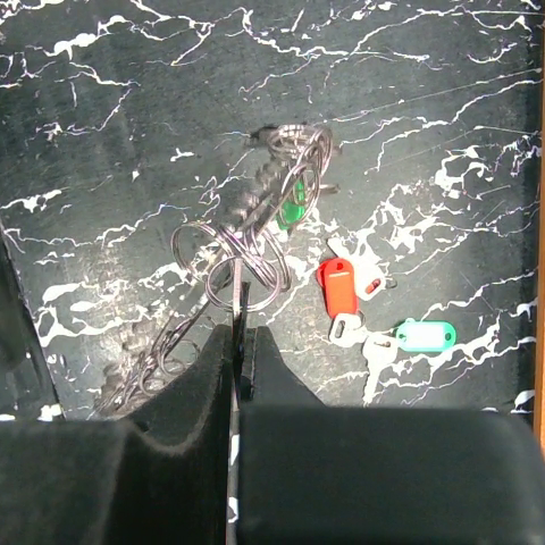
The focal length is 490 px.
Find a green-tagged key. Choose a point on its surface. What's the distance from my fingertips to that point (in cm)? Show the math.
Where the fingertips would meet: pixel (242, 336), depth ≈ 14.9 cm
Green-tagged key: pixel (422, 335), depth ≈ 36.8 cm
Forward = object depth − fingertip depth = 36.8 − 14.9 = 21.9 cm
Right of the fingertips ≈ 12.3 cm
Down from the fingertips ≈ 2.6 cm
Distance = √(forward² + right² + down²) = √(21.9² + 12.3² + 2.6²) = 25.3 cm
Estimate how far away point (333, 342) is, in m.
0.365
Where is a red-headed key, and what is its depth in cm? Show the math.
Pixel: (336, 273)
Edge pixels: (332, 259), (343, 312)
Span in pixels = √((343 − 332)² + (312 − 259)²) = 54 px
Actual span ≈ 4.0 cm
Distance from the camera = focal length × actual span ÷ span in pixels = 490 × 4.0 ÷ 54 = 36.3 cm
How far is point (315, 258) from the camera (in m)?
0.360
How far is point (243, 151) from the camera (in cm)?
35.1
